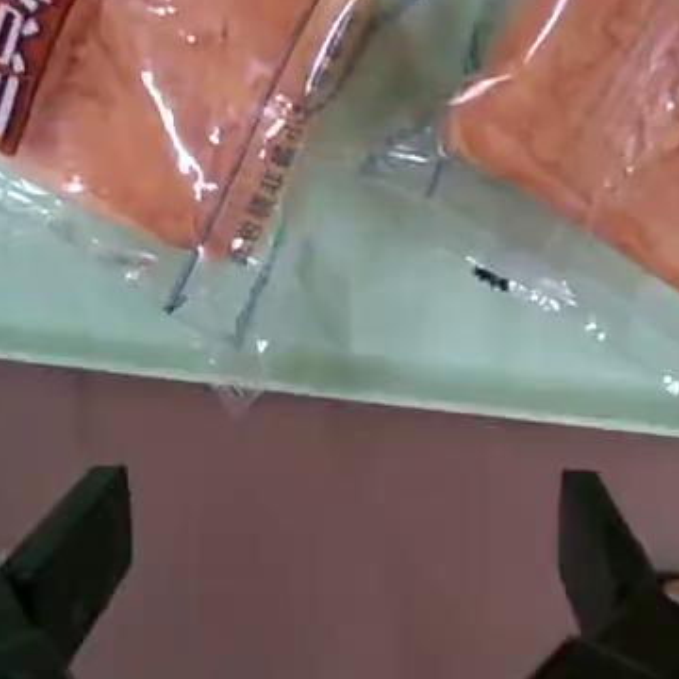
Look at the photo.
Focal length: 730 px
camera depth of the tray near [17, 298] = 21.8cm
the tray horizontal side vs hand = Left
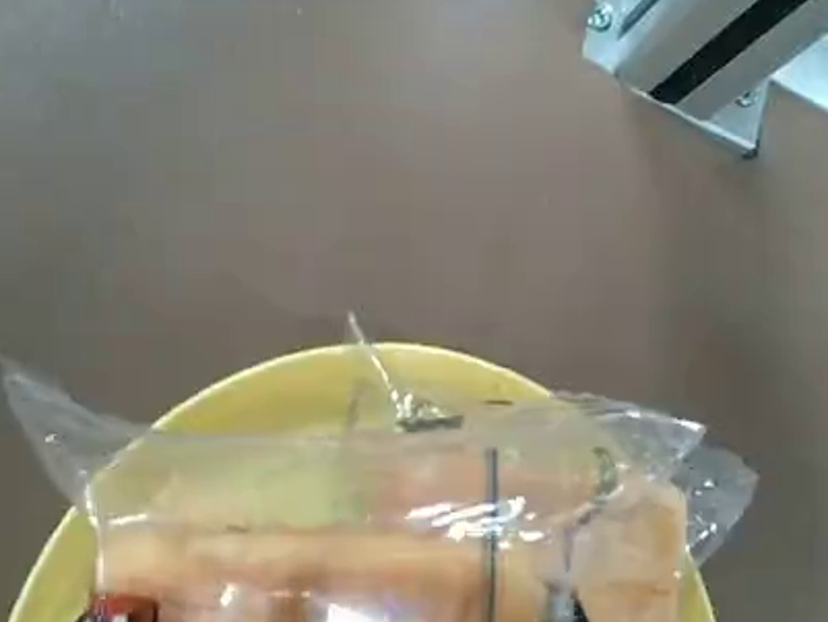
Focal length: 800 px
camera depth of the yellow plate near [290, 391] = 20.0cm
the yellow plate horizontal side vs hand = Left
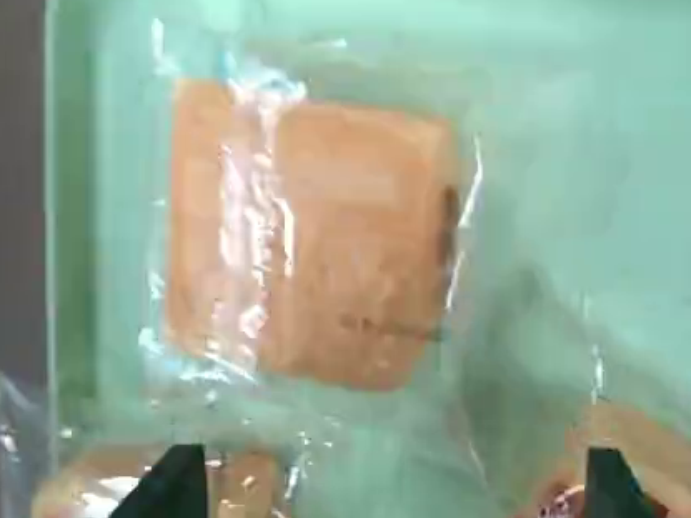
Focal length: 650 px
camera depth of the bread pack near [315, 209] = 18.6cm
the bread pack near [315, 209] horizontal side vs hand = Left
